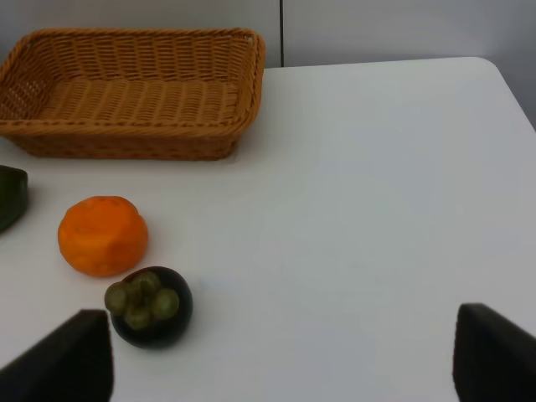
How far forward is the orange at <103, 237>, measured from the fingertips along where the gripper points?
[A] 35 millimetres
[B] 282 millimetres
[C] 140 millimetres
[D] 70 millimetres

[B] 282 millimetres

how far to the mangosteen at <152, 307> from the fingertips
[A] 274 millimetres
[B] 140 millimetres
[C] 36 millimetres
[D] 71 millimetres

[A] 274 millimetres

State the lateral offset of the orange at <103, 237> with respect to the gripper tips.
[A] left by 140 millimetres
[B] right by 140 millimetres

[A] left by 140 millimetres

